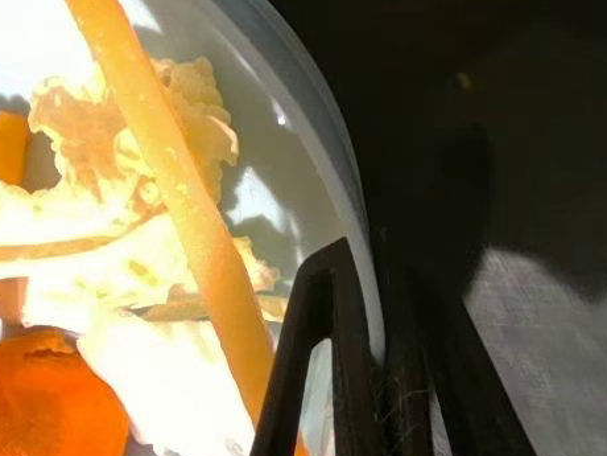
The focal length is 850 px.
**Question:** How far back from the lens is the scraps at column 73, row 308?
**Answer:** 15.8 centimeters.

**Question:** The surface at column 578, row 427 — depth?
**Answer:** 17.7 centimeters.

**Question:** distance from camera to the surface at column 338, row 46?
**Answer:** 16.4 centimeters.

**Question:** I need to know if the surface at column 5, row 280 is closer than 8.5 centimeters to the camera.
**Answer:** Nope.

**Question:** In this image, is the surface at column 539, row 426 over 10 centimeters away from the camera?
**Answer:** Yep.

